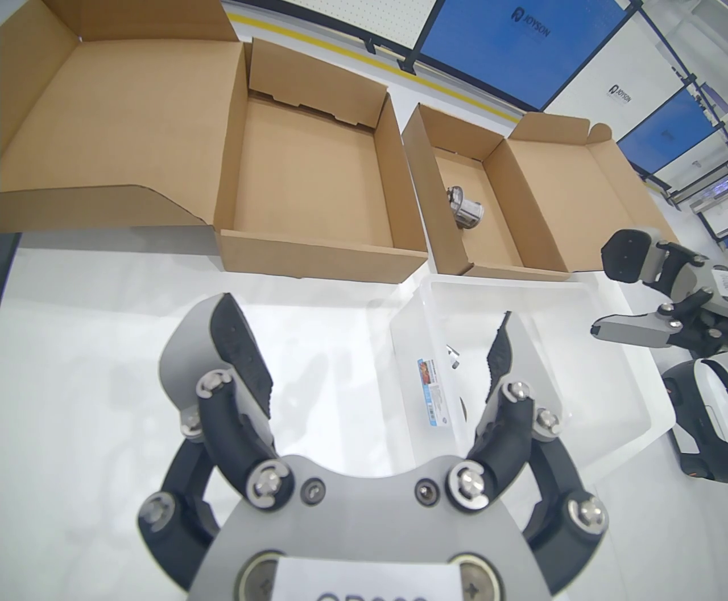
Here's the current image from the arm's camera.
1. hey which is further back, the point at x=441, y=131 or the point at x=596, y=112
The point at x=596, y=112 is the farther one.
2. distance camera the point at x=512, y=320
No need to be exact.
Close to 11 centimetres.
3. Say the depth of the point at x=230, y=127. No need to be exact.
29 centimetres from the camera.
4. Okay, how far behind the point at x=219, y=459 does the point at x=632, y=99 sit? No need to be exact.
I'd say 208 centimetres.
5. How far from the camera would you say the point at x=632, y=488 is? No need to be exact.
Maybe 36 centimetres.
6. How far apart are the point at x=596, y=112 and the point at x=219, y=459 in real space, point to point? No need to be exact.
It comes to 356 centimetres.
